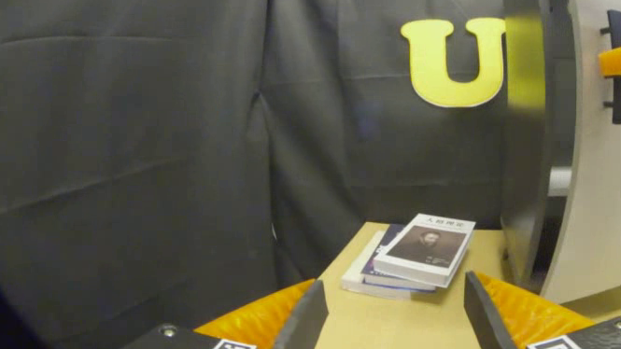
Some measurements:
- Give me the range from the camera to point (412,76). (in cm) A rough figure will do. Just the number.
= 85
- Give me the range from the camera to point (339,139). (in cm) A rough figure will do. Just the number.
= 101
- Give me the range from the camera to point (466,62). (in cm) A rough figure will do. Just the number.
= 76
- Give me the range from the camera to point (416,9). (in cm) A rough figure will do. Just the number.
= 79
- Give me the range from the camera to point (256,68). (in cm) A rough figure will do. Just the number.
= 99
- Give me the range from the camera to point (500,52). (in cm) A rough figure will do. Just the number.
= 69
